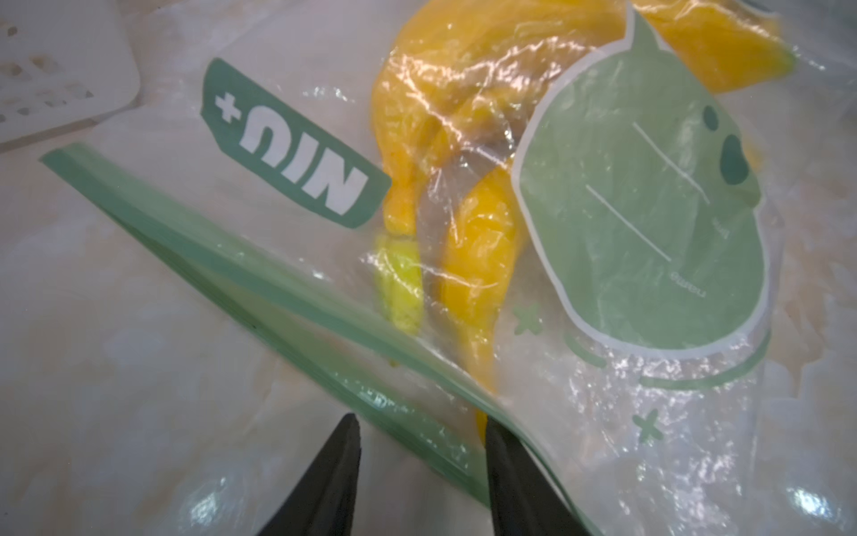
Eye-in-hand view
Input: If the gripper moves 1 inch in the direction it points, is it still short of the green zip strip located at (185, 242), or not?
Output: yes
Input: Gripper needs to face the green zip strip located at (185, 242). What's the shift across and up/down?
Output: For a straight-on approach to the green zip strip located at (185, 242), shift the end effector 4.0 inches to the left and 1.4 inches up.
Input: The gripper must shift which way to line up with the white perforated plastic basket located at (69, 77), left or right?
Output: The lateral correction needed for the white perforated plastic basket is to the left.
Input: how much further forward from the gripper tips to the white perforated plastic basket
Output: Looking down the gripper's axis, the fingertips are behind the white perforated plastic basket by 3.3 inches.
